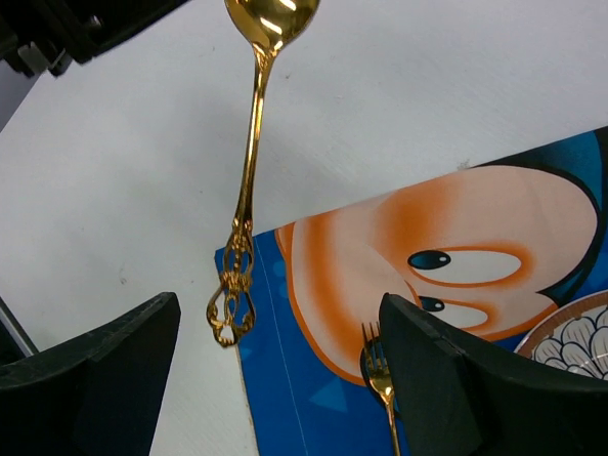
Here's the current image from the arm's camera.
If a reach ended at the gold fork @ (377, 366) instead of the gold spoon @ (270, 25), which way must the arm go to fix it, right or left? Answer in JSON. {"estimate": "left"}
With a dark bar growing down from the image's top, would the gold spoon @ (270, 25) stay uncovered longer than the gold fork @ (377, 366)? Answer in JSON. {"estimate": "no"}
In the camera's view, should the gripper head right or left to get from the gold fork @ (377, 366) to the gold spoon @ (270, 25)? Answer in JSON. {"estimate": "left"}
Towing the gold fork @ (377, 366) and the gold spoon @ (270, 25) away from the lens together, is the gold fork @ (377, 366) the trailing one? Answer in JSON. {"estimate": "no"}
